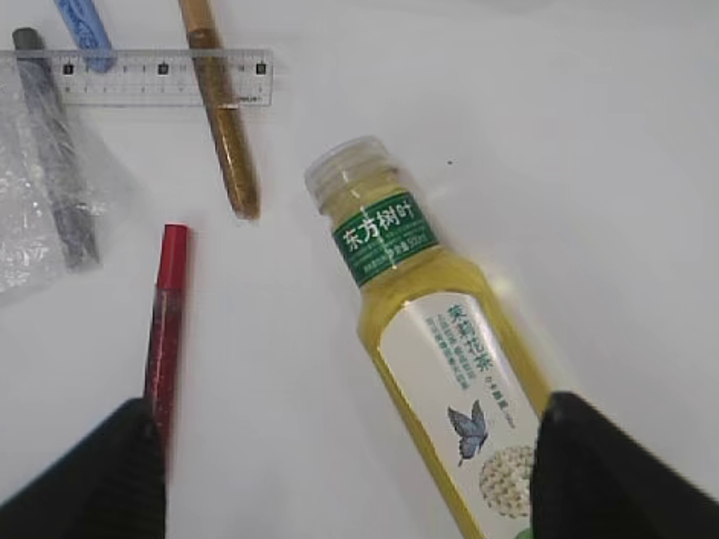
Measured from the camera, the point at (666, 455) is 34.0cm away.
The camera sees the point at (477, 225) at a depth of 35.9cm.
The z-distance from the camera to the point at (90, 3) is 39.3cm.
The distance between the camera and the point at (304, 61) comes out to 37.8cm.
